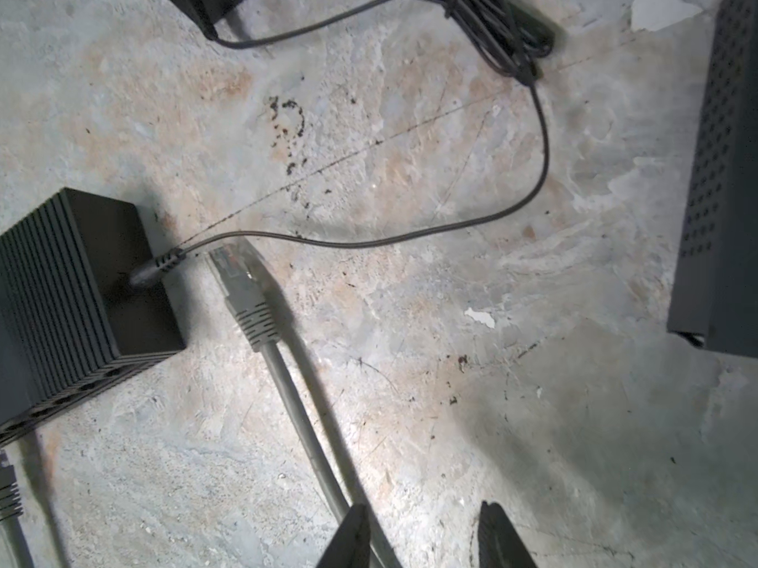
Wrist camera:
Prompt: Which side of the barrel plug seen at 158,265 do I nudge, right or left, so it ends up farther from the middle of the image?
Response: right

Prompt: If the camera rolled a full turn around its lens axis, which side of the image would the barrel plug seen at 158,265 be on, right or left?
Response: left

